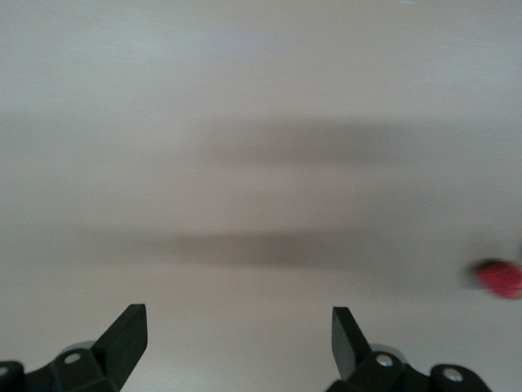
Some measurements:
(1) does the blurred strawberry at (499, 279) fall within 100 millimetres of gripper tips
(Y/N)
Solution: N
